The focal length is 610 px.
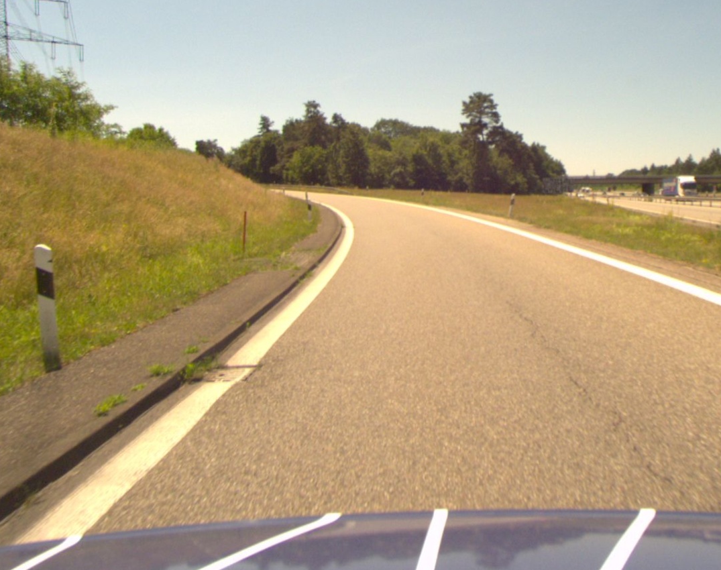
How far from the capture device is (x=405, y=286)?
34.8 ft

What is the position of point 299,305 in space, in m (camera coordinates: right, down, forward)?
(-0.85, 0.26, 9.71)

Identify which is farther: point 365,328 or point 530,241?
point 530,241

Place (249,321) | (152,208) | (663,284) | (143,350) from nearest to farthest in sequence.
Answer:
(143,350), (249,321), (663,284), (152,208)

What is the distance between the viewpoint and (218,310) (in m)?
9.07

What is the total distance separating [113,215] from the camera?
592 inches

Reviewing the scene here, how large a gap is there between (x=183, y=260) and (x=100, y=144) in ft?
46.5

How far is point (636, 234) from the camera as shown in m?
17.9

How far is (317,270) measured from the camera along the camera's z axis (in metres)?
13.4

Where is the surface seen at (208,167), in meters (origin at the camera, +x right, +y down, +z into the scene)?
(-7.93, -6.44, 33.87)

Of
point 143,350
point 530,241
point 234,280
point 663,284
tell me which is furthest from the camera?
point 530,241

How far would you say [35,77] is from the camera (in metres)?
28.2

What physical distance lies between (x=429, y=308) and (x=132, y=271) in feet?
15.8

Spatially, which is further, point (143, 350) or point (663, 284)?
point (663, 284)

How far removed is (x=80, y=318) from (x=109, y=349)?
2088 millimetres

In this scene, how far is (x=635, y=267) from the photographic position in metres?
10.6

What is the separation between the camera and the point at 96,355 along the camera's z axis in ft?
21.5

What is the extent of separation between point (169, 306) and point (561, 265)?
7150 mm

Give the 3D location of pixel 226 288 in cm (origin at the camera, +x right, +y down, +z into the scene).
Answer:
(-213, -1, 1071)

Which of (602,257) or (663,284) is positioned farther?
(602,257)

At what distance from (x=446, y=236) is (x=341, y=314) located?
1140cm

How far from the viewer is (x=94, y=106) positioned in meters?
29.2

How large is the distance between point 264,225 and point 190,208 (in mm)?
3920
